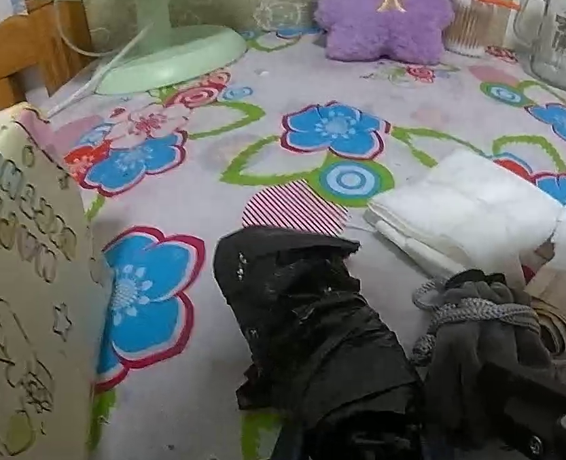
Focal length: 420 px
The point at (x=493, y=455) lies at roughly 11.4 centimetres from the camera.
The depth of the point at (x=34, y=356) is 10.5 centimetres.
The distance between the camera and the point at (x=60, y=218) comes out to 13.8 centimetres.
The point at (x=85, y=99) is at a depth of 38.6 centimetres.
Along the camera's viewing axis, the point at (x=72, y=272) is 14.3 centimetres out.
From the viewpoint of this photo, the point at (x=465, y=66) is 39.2 centimetres away.
